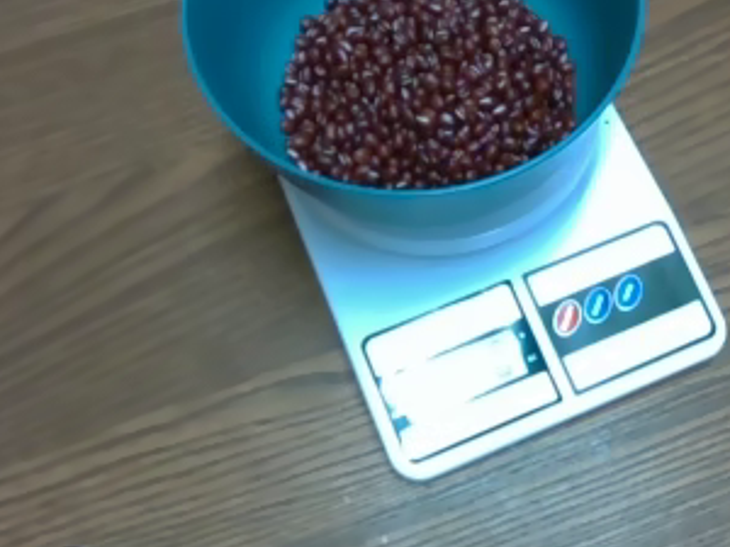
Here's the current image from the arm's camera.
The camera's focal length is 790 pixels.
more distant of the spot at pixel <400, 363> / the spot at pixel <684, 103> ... The spot at pixel <684, 103>.
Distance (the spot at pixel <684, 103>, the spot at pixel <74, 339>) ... 0.304 meters.
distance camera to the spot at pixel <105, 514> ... 0.338 meters.
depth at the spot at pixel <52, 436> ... 0.354 meters.
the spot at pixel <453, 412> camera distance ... 0.316 meters.
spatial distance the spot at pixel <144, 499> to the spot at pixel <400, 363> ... 0.119 meters.
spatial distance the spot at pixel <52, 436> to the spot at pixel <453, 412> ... 0.170 meters.
